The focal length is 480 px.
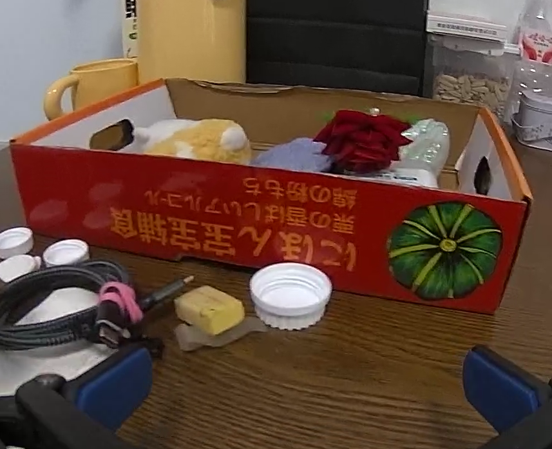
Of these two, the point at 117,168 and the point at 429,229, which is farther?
the point at 117,168

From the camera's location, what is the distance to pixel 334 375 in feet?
0.68

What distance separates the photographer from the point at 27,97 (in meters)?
0.98

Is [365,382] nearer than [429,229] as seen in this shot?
Yes

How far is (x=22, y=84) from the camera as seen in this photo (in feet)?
3.18

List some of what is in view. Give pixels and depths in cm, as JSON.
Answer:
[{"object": "plush toy", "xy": [199, 139], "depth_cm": 34.0}, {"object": "larger cap", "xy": [290, 295], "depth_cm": 23.6}, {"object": "red box", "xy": [270, 235], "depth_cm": 25.8}, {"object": "yellow block", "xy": [209, 308], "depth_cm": 22.5}]

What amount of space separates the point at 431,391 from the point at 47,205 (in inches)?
10.37

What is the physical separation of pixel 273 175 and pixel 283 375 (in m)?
0.10

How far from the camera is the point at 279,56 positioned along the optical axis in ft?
2.09

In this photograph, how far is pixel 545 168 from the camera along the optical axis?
0.47 metres

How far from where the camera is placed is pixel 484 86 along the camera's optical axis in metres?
0.54

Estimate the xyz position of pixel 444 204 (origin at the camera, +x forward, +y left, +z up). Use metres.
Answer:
(0.220, -0.080, 0.010)

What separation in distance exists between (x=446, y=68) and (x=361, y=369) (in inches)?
18.35

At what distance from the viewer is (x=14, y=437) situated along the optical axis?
0.08 m

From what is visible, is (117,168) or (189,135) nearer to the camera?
(117,168)

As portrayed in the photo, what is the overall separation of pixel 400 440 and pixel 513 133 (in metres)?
0.53

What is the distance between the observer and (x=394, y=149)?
29.2cm

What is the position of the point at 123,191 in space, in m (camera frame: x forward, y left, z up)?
(0.273, 0.090, 0.020)
